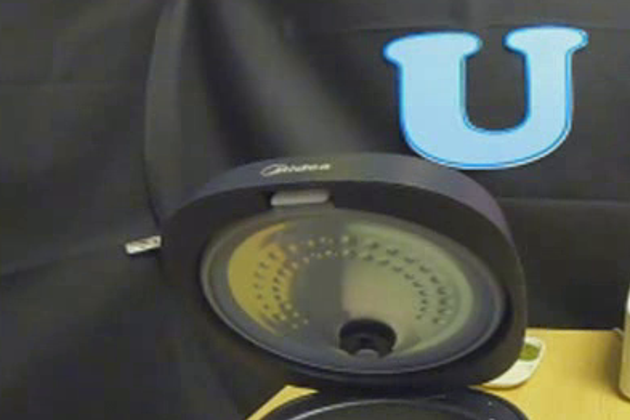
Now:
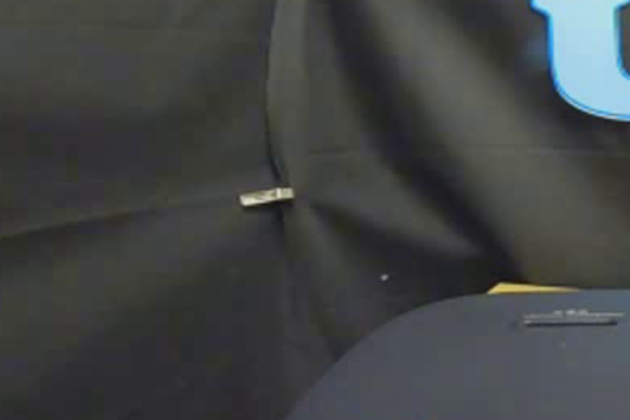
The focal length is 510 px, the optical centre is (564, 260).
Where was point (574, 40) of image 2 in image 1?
[422, 91]
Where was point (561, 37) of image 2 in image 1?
[411, 88]
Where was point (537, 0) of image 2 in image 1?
[390, 50]
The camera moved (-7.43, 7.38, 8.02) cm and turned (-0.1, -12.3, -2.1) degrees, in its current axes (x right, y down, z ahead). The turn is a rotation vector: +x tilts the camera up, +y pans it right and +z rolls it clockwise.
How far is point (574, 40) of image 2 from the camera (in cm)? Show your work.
Match in image 1: (422, 91)
Lens distortion: too large to triangulate
Estimated depth: about 77.3 cm
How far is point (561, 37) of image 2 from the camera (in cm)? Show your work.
Match in image 1: (411, 88)
Lens distortion: too large to triangulate
Estimated depth: about 77.6 cm
